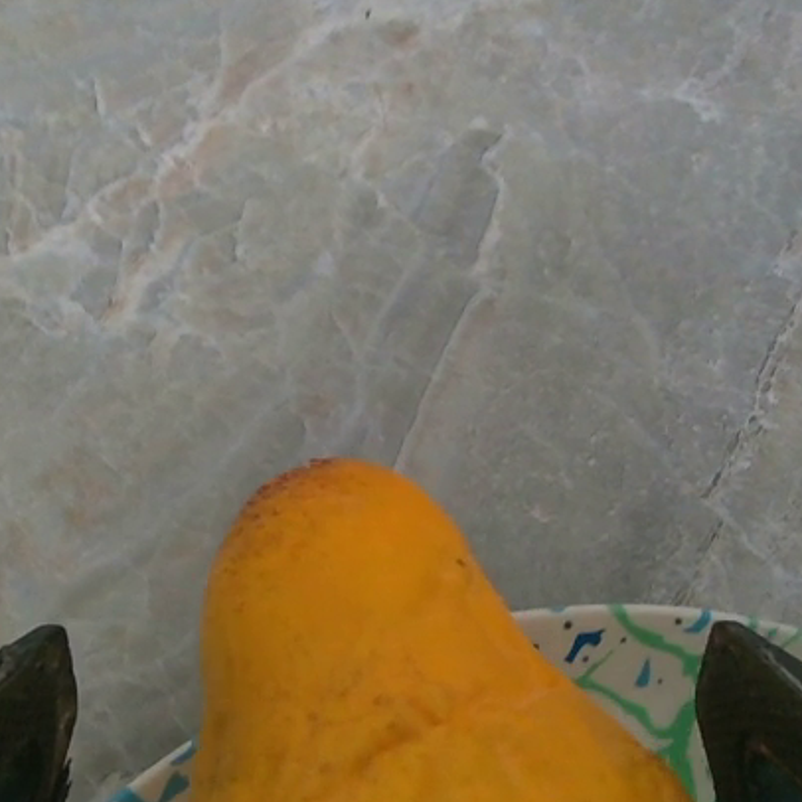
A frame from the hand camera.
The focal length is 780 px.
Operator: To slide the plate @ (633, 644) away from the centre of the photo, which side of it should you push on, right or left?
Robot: Left.
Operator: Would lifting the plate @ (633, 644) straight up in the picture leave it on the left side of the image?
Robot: No.
